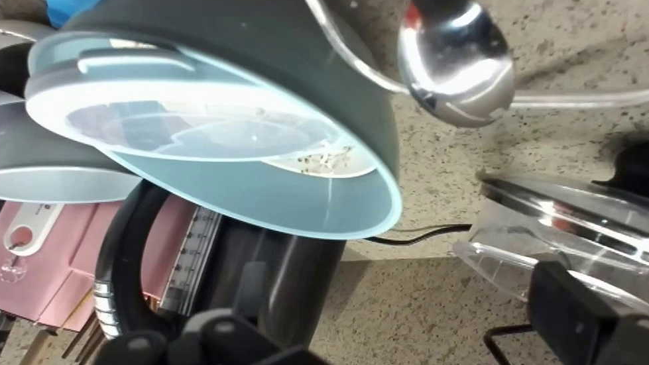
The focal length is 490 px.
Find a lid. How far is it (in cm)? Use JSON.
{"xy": [138, 99], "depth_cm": 20.8}
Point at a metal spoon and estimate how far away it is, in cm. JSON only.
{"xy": [457, 72], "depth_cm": 16.2}
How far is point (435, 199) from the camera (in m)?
0.469
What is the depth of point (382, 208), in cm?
29.3
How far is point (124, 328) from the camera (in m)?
0.362
